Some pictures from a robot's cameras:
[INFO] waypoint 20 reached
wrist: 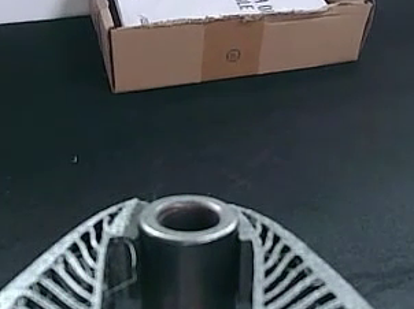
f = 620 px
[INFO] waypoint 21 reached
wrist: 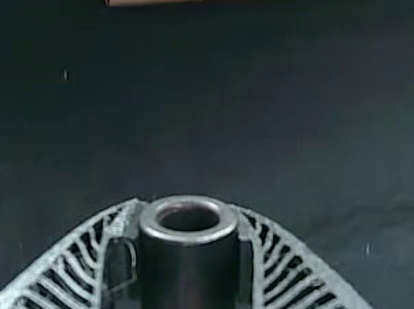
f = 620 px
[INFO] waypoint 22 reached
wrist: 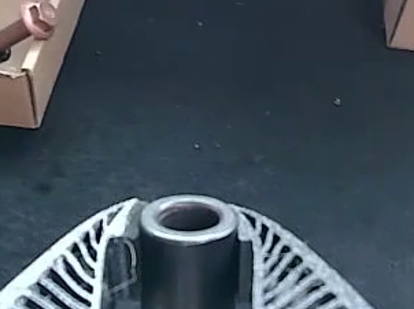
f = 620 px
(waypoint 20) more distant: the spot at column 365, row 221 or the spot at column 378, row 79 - The spot at column 378, row 79
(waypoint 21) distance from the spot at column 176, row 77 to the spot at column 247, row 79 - 40 mm
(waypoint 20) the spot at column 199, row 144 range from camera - 378 mm
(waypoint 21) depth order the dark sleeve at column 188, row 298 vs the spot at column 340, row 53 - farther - The spot at column 340, row 53
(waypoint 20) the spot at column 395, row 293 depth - 304 mm
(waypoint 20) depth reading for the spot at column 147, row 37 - 386 mm
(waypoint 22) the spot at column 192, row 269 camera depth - 115 mm
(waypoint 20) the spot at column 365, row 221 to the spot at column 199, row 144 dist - 108 mm
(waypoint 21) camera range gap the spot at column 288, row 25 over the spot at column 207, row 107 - 54 mm
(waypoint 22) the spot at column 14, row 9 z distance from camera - 373 mm
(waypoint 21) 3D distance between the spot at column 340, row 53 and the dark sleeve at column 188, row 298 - 277 mm
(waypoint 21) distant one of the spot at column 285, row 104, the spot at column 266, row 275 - The spot at column 285, row 104
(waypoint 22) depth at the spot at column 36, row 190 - 289 mm
